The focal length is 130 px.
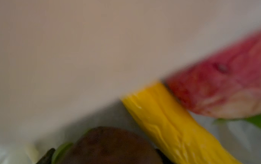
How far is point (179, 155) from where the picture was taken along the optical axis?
0.249 feet

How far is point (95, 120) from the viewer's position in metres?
0.10

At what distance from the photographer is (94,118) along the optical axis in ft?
0.32

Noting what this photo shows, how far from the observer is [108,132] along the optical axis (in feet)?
0.26

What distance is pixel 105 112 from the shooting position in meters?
0.10

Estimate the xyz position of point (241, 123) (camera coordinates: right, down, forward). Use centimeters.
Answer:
(7.6, 2.7, 10.8)

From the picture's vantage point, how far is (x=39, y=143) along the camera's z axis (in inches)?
3.63

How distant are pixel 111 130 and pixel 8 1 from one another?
0.12 meters

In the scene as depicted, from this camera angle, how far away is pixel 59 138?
0.09m

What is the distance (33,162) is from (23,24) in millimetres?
105

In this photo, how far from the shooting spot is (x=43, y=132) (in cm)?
9.2

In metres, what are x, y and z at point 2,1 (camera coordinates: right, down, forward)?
(-0.104, -0.062, 0.086)
